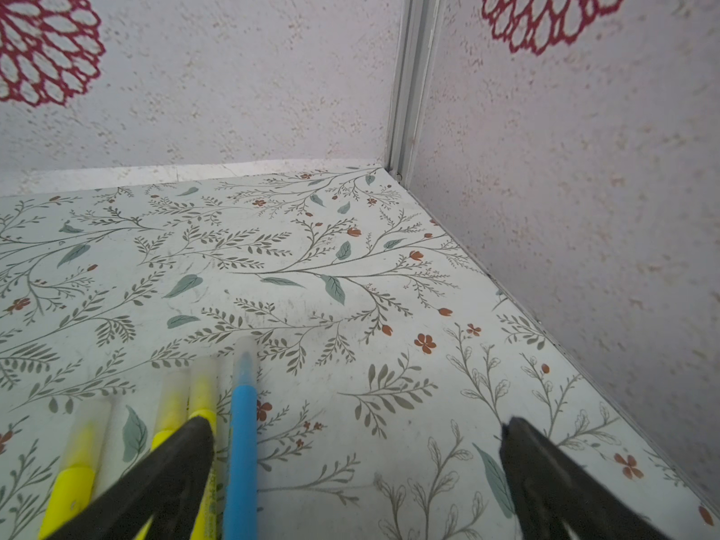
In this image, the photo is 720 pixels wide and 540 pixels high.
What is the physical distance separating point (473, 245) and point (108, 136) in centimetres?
49.6

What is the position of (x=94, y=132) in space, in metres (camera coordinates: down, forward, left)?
(-0.163, 0.377, 0.337)

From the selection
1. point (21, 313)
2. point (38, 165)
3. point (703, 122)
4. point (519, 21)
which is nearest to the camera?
point (703, 122)

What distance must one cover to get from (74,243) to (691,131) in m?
0.512

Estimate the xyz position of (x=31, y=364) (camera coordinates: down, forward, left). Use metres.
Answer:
(0.059, 0.201, 0.219)

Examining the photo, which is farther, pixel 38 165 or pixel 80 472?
pixel 38 165

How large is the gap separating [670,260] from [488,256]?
17.8 cm

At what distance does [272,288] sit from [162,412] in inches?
4.60

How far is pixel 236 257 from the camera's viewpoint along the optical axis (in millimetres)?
297

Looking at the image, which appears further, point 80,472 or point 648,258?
point 648,258

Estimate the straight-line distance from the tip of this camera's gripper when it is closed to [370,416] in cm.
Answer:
10.7

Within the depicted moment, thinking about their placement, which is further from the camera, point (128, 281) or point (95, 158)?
point (95, 158)

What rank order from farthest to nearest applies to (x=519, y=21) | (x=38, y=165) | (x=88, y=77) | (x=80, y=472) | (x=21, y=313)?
(x=38, y=165) > (x=88, y=77) > (x=519, y=21) > (x=21, y=313) > (x=80, y=472)

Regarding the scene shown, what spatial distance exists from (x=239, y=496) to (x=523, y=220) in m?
0.336

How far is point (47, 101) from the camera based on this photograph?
0.345 metres

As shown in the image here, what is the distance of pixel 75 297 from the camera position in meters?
0.244

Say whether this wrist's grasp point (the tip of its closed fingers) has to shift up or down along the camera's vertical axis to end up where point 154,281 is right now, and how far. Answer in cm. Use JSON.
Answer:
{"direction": "up", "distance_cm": 4.0}

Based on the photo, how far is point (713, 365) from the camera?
0.208m

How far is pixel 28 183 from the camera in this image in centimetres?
37.6

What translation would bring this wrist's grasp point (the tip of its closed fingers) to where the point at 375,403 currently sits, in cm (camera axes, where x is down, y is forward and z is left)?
(3.3, 10.5, -1.0)

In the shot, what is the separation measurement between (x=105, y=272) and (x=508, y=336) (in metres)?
0.353

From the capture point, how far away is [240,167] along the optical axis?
45.5cm

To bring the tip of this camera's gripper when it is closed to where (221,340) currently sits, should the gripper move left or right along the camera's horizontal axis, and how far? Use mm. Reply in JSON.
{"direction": "left", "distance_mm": 104}

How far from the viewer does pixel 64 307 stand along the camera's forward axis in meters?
0.236

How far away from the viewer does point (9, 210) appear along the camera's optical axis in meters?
0.324

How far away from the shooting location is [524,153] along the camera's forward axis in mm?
316

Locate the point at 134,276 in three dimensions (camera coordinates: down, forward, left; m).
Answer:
(0.005, 0.267, 0.200)
